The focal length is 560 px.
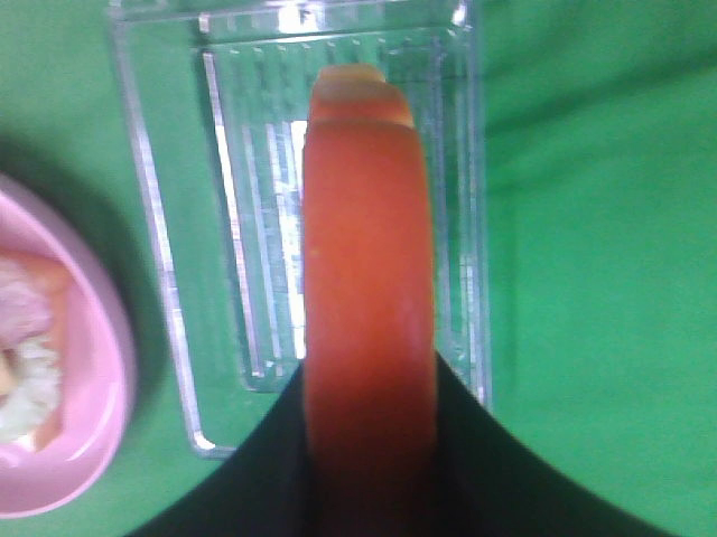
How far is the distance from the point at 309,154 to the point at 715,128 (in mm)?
213

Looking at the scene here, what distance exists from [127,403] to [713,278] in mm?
285

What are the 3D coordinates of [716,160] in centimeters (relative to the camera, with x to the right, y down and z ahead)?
(14.5, -3.6, 23.0)

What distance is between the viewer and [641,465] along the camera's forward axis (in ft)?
0.895

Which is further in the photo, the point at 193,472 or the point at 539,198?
the point at 193,472

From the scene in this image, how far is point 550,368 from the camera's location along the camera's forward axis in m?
0.268

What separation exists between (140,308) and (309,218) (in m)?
0.253

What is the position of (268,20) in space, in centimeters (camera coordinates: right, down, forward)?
(-3.9, -9.9, 24.4)

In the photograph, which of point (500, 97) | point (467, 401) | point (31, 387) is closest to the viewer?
point (467, 401)

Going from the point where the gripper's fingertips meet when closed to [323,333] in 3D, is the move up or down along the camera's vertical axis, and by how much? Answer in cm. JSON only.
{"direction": "up", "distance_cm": 2.0}

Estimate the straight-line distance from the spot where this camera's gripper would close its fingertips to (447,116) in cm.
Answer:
15.6

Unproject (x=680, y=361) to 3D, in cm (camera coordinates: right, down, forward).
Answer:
(14.5, 5.1, 25.6)

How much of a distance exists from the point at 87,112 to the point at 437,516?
0.261 m

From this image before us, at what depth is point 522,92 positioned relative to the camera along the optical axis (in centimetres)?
23.5

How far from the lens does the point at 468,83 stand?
238mm

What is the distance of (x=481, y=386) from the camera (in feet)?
0.904

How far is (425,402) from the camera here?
7.6 cm

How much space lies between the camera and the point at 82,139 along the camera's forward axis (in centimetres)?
27.7

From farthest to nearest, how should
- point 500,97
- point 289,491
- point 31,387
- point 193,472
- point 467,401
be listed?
point 193,472, point 31,387, point 500,97, point 467,401, point 289,491

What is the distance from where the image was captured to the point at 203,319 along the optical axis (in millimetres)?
273

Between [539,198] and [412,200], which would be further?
[539,198]

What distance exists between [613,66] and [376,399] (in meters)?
0.205

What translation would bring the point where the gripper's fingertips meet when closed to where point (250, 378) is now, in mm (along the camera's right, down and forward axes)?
(-58, 38, 178)

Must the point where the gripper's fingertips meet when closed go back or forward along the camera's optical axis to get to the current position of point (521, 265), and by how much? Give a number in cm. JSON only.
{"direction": "forward", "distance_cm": 13.6}

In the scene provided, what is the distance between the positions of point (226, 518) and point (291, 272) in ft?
0.708

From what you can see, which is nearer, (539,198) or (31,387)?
(539,198)

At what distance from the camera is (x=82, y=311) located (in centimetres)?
30.1
